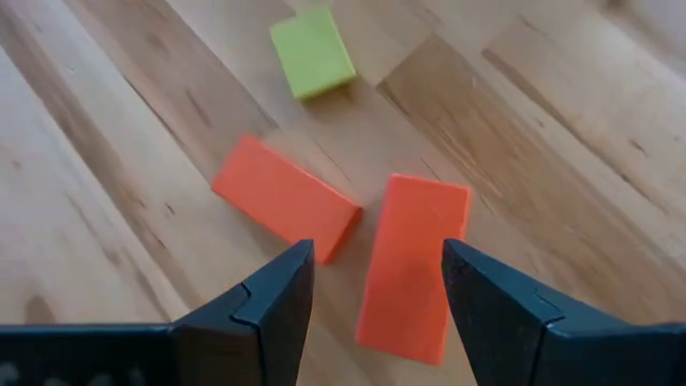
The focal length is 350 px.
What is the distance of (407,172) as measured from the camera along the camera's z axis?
0.150 m

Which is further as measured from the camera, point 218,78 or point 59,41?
point 59,41

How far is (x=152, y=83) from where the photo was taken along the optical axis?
175mm

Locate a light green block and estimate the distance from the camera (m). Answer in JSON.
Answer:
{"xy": [313, 52], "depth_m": 0.149}

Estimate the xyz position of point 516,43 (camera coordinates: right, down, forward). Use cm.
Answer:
(7.2, -6.6, 15.1)

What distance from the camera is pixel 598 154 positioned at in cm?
14.0

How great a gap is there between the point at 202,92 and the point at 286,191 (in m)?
0.071

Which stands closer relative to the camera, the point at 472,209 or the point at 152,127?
the point at 472,209

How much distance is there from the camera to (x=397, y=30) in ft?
0.522

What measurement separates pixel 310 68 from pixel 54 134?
0.144 meters

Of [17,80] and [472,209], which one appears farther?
[17,80]

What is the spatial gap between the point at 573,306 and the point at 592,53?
129 millimetres

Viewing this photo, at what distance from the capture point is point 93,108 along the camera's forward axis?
0.584 ft

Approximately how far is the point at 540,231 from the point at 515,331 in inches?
3.35

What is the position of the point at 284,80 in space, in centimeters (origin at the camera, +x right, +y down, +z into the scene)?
(-3.0, -5.4, 16.4)

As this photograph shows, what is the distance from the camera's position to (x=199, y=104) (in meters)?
0.169

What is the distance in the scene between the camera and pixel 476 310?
0.274 ft

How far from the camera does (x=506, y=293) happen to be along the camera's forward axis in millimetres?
71
